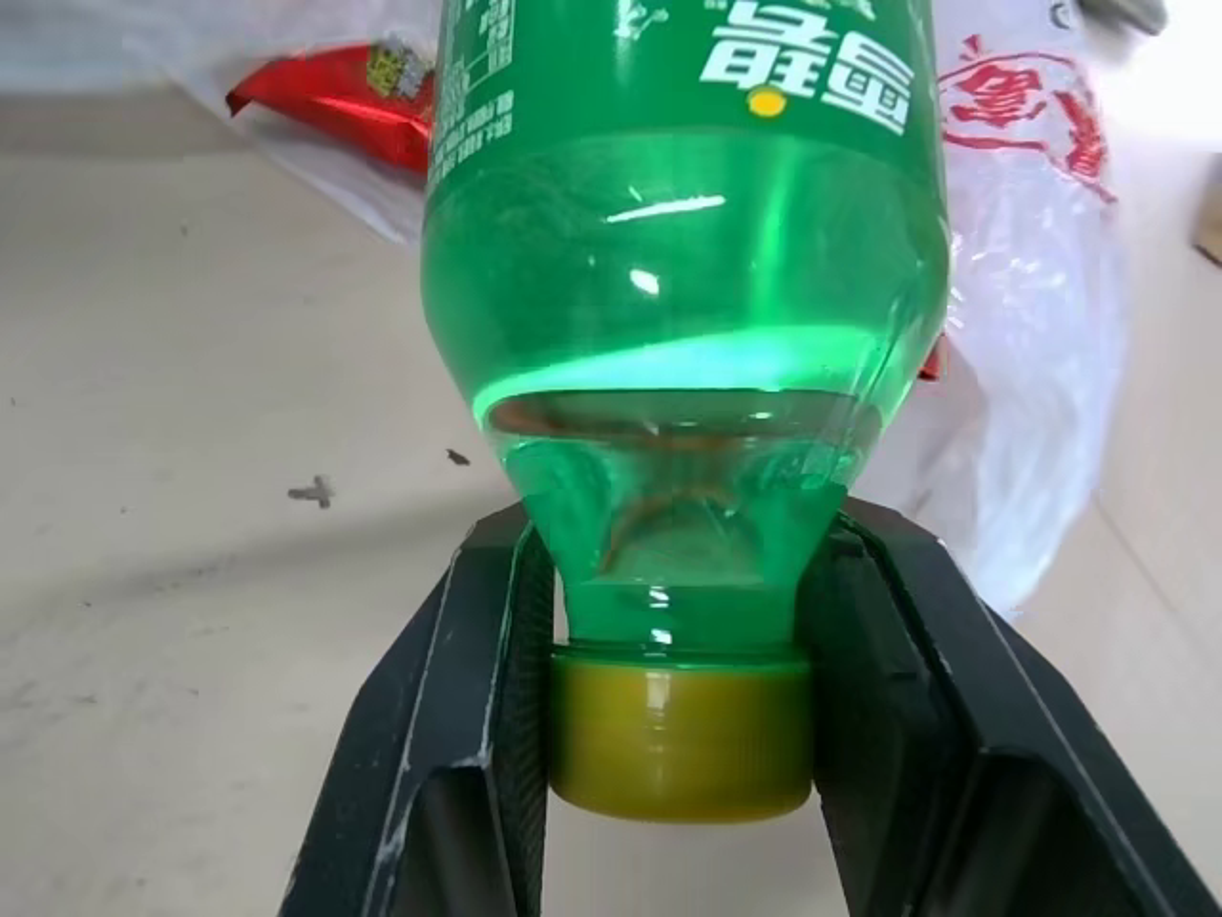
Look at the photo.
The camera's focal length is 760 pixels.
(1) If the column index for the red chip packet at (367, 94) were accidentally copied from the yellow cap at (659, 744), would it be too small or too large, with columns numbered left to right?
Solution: Too large
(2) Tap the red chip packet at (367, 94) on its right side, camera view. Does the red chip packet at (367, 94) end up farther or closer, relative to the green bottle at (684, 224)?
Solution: Farther
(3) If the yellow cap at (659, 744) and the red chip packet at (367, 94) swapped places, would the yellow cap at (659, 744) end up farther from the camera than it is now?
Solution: Yes
